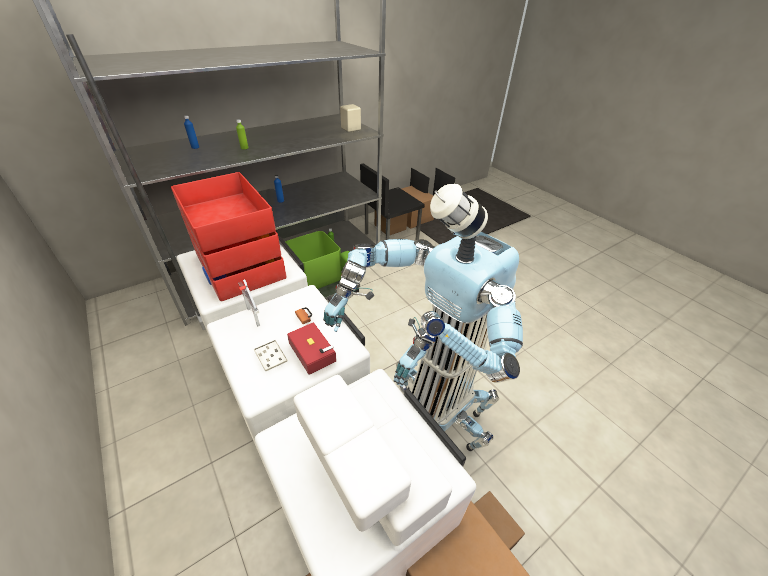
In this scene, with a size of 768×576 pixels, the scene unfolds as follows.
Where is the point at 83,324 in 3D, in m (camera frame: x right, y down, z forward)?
(-2.323, 0.282, 2.842)

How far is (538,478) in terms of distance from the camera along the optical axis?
213.8 centimetres

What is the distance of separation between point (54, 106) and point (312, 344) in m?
2.435

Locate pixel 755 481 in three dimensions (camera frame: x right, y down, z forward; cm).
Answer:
(218.0, 113.6, 215.8)

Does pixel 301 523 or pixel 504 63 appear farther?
pixel 504 63

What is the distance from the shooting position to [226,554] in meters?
1.820

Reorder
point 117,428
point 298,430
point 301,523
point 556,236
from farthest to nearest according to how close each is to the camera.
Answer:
point 556,236, point 117,428, point 298,430, point 301,523

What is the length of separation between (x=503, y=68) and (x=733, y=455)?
4.273 m

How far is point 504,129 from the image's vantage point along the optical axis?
5.222 m

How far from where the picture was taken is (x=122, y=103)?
2.580 metres

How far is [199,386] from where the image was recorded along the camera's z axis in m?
2.545

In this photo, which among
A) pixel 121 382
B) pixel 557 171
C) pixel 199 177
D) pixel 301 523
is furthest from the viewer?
pixel 557 171

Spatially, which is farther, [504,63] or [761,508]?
[504,63]

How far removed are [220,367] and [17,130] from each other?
1.994 meters

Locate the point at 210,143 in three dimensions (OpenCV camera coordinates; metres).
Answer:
(-1.306, -1.088, 2.768)

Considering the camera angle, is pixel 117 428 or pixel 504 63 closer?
pixel 117 428

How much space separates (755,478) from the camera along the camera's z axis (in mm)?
2171

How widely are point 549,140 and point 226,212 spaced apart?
4272 mm

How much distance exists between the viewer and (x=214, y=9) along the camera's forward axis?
2.581 meters

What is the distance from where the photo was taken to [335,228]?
4.030 meters

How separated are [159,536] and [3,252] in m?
1.737

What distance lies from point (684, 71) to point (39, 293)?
543.1cm

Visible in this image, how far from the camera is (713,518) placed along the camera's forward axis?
6.569 ft
